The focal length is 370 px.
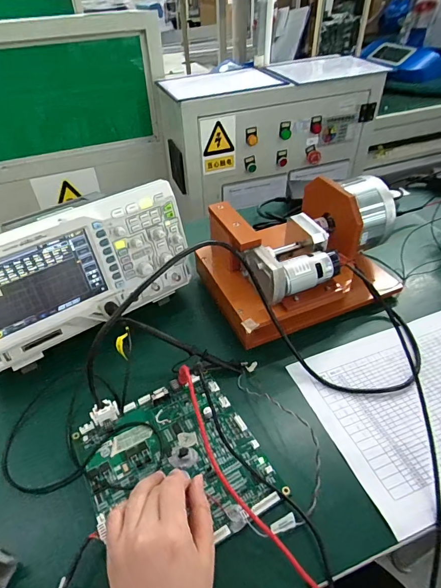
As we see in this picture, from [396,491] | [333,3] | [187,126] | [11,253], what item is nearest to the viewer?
[396,491]

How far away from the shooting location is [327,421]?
0.433 metres

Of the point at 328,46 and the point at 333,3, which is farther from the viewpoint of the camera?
the point at 328,46

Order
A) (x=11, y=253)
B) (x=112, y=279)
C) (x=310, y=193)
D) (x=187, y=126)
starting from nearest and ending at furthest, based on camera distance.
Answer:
(x=11, y=253) → (x=112, y=279) → (x=310, y=193) → (x=187, y=126)

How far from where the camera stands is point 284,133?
1105mm

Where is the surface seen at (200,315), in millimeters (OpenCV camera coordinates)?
(-33, 35, 600)

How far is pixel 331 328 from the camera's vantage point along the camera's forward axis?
21.25 inches

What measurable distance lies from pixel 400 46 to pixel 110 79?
168.3 cm

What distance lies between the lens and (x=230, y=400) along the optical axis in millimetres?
459

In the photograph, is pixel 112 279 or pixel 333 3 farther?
pixel 333 3

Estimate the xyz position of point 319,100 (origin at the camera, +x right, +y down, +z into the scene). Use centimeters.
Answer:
(28.4, -55.8, 107.9)

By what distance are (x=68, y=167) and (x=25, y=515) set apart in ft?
3.729

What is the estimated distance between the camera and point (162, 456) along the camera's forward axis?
40.7 cm

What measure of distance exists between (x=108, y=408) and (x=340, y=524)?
10.51 inches

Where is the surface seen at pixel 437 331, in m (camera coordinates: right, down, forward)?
(0.295, 0.051, 0.512)

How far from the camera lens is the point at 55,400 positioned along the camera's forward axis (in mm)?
461

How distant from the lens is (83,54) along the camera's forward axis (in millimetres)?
2118

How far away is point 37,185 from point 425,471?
1.292 m

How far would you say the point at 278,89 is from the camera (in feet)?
3.328

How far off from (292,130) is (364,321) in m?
0.773

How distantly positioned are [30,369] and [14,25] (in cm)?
106.5

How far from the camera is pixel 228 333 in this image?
1.872ft
